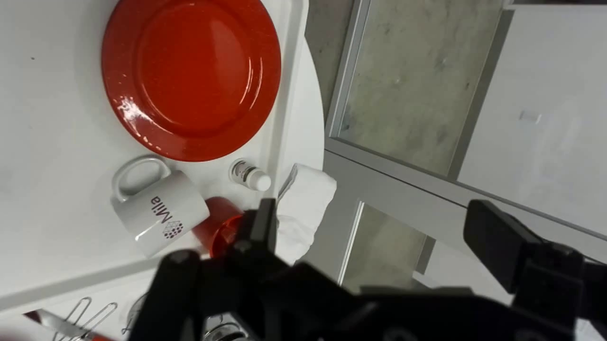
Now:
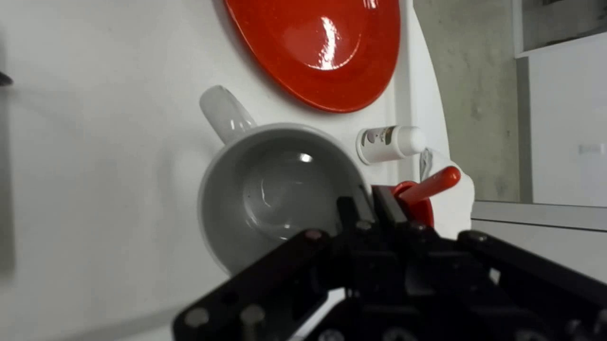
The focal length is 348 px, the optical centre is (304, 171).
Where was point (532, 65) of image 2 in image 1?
[514, 20]
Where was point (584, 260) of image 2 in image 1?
[448, 226]
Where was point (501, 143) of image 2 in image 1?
[456, 95]
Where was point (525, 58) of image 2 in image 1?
[511, 12]
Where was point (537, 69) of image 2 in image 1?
[516, 27]
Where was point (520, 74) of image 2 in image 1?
[501, 27]
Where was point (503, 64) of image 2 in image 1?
[487, 14]
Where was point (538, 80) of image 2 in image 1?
[513, 39]
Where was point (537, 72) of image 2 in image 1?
[515, 30]
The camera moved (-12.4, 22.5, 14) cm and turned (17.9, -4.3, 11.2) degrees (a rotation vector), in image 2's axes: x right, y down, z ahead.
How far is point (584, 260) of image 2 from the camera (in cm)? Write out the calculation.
In image 1: (448, 226)
Lens distortion: small
Corrected for the turn = (448, 226) rotated by (-17.9, 4.3, -11.2) degrees = (516, 314)
Parallax in x = 516 - 584 = -68 px
Pixels from centre = 516 - 304 = 212 px
Depth = (focal length * move right - pixels from centre * move ahead) / parallax = (348 * (-12.4) - 212 * 14) / (-68) = (-4315.2 - 2968) / (-68) = -7283.2 / (-68) = 107.1 cm
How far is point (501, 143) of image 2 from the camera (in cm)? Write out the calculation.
In image 1: (456, 95)
Lens distortion: small
Corrected for the turn = (456, 95) rotated by (-17.9, 4.3, -11.2) degrees = (475, 173)
Parallax in y = 173 - 143 = 30 px
Pixels from centre = 173 - 171 = 2 px
Depth = (focal length * move down - pixels from centre * move ahead) / parallax = (348 * 22.5 - 2 * 14) / 30 = (7830 - 28) / 30 = 7802 / 30 = 260.1 cm
